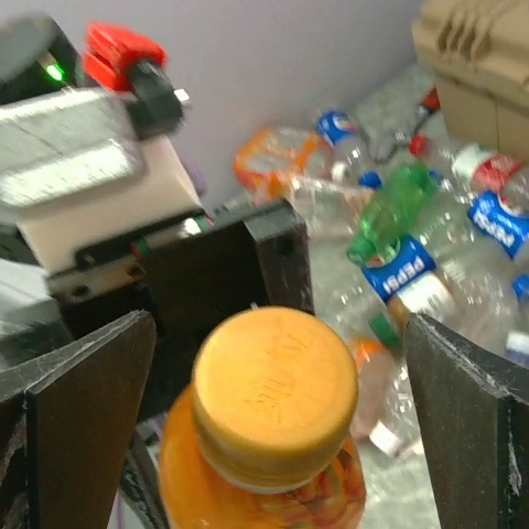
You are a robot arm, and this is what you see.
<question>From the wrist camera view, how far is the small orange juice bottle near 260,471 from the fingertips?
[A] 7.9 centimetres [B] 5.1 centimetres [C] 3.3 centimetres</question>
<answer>B</answer>
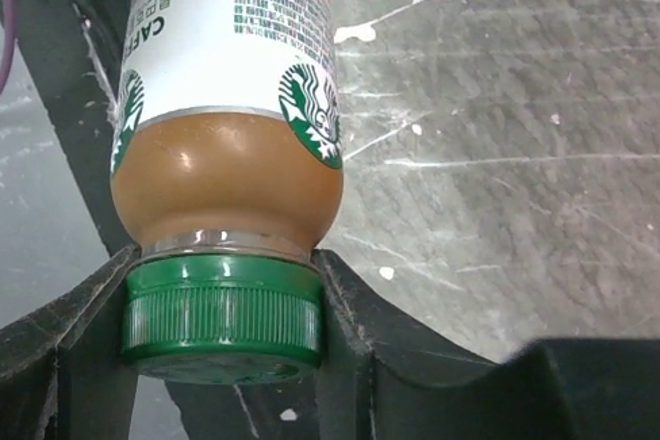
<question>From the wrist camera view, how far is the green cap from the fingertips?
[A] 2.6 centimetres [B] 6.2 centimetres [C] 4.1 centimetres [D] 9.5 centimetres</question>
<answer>C</answer>
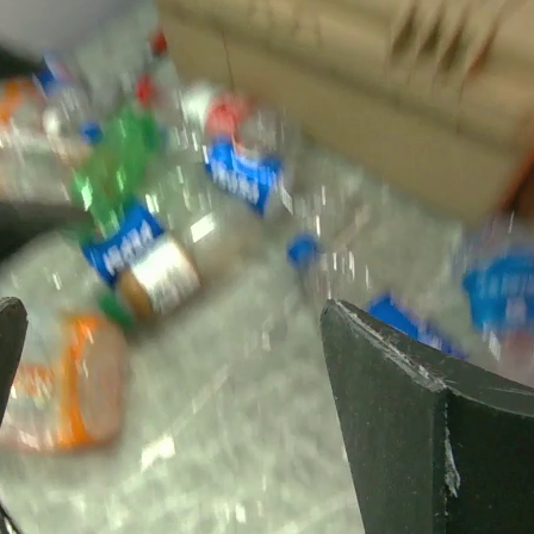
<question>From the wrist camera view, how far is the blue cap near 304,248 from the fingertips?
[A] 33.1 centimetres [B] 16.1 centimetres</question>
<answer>A</answer>
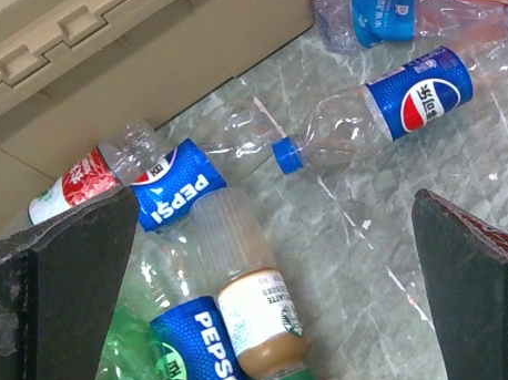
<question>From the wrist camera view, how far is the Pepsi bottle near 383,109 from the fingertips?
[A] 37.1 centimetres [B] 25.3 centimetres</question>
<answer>B</answer>
